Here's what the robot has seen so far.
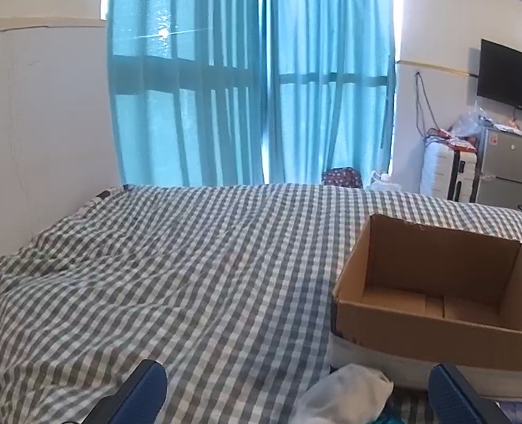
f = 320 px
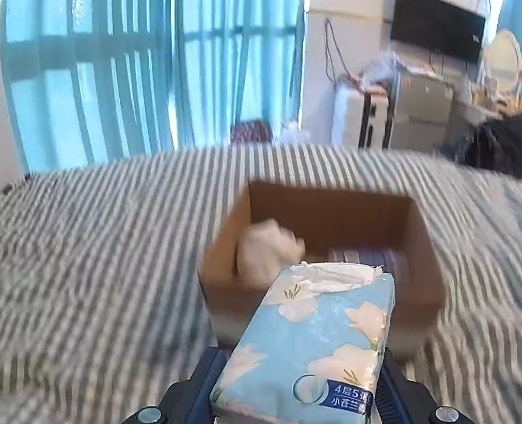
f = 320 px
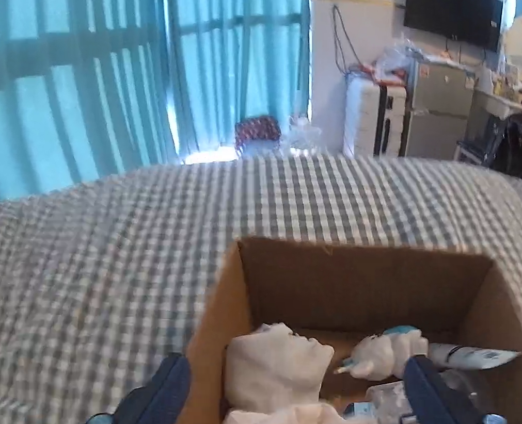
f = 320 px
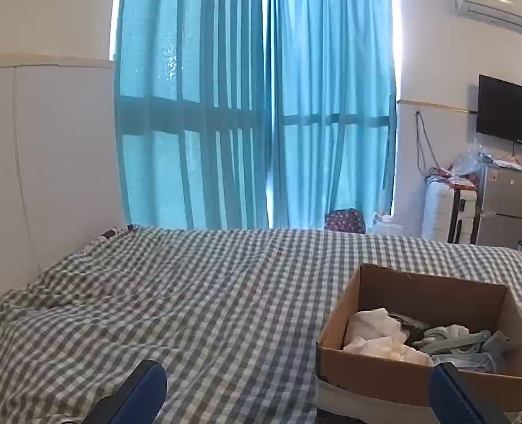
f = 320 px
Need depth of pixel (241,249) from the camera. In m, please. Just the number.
0.701

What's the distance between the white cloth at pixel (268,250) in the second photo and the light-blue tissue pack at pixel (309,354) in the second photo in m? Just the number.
0.256

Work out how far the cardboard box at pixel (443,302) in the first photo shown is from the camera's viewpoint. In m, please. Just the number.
0.368

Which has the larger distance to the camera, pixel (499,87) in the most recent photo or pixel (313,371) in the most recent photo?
pixel (499,87) in the most recent photo

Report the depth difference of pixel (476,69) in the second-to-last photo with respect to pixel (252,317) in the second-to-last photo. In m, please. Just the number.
1.403

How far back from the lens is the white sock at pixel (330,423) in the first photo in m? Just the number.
0.203

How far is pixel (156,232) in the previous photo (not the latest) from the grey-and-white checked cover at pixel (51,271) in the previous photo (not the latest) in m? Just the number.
0.167

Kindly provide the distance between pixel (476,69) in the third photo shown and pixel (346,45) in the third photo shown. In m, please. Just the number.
0.921

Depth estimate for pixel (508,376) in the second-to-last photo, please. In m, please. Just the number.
0.146

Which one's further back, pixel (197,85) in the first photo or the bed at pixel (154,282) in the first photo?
pixel (197,85) in the first photo

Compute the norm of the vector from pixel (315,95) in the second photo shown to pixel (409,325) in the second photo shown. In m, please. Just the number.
2.134

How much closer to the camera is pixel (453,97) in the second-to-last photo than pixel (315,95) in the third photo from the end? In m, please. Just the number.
0.621

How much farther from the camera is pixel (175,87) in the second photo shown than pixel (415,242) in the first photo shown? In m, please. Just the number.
1.763

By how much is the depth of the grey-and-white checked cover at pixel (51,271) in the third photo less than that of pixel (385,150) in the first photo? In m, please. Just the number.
1.817

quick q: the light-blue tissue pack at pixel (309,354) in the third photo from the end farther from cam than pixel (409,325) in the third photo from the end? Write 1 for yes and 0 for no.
0

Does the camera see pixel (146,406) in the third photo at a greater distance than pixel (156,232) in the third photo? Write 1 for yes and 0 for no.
0

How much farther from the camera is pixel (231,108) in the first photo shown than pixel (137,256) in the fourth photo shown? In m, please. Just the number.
0.981

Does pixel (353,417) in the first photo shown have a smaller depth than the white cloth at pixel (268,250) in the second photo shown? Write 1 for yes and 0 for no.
1

